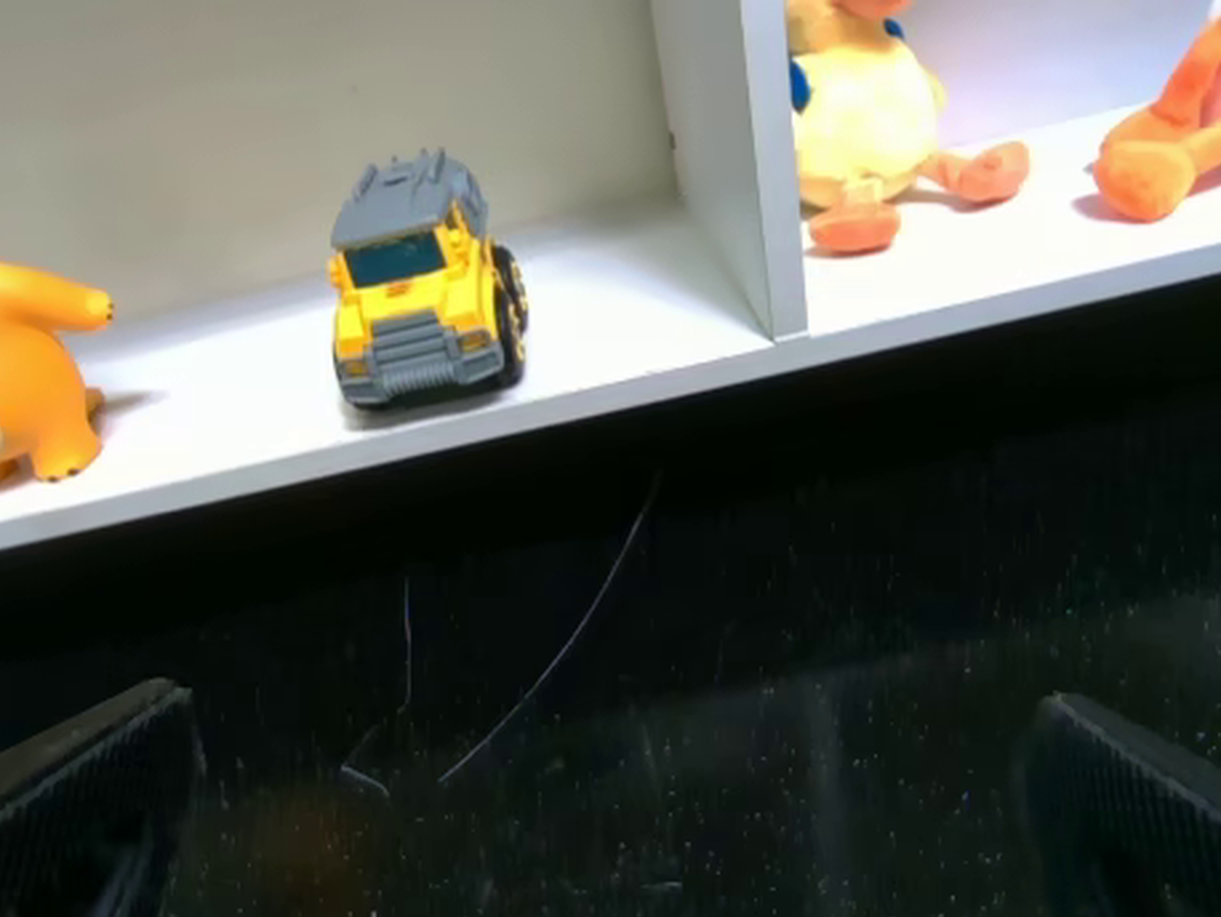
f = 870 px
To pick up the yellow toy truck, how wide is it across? 68 mm
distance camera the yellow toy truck 281 mm
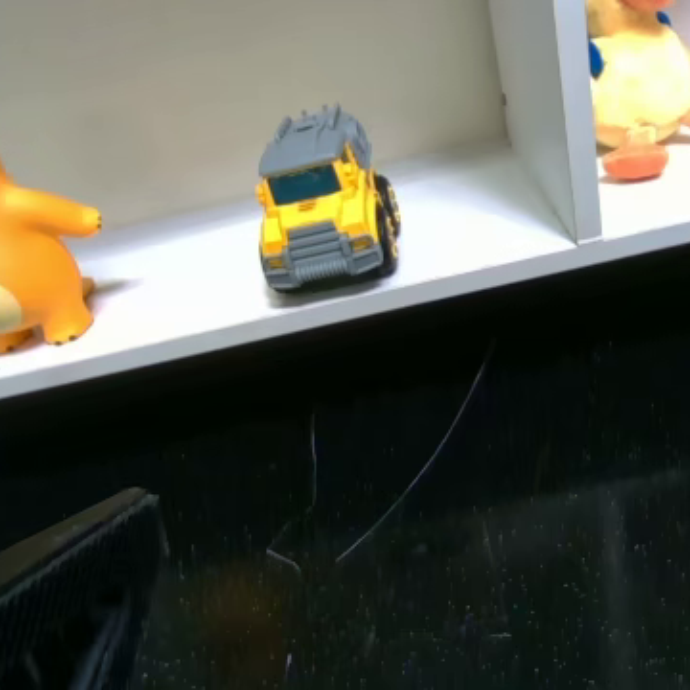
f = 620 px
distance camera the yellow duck 336 mm
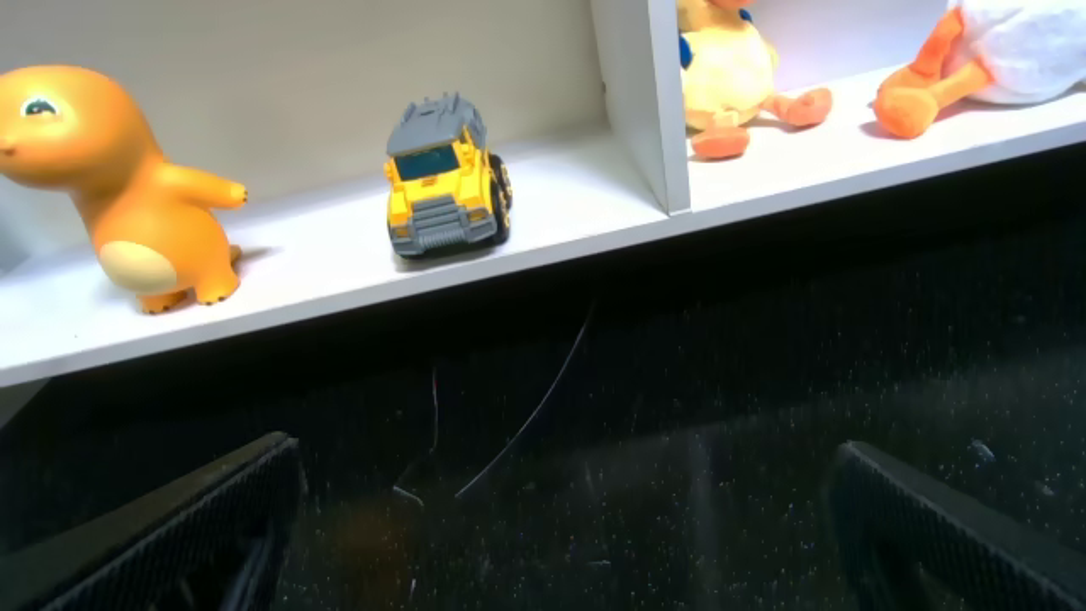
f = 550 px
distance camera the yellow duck 336 mm
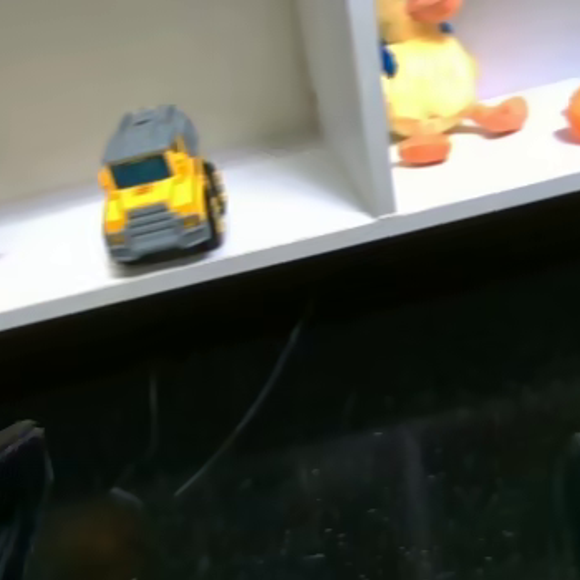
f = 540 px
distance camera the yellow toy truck 282 mm
